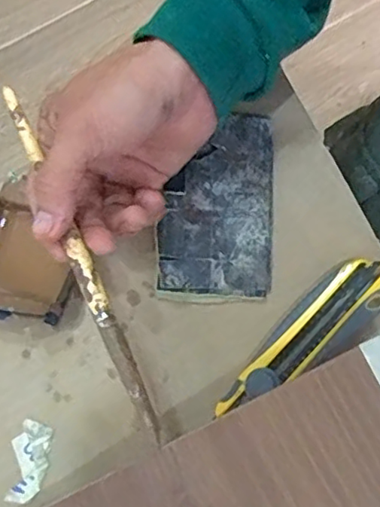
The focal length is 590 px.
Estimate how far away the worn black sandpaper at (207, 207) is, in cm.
38.2
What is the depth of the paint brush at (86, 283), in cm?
31.4
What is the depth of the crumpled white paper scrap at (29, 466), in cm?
35.9
